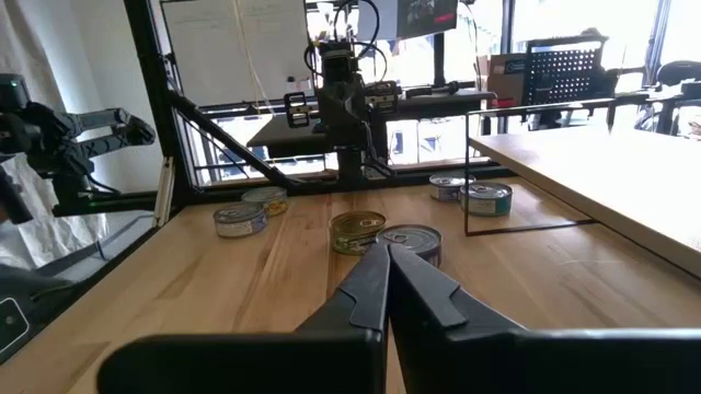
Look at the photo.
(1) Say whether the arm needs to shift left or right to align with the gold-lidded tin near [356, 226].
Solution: Left.
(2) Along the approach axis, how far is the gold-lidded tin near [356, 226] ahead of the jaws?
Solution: 37.5 cm.
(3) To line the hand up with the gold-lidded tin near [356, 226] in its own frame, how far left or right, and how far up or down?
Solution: 1.4 cm left, then 16.4 cm down.
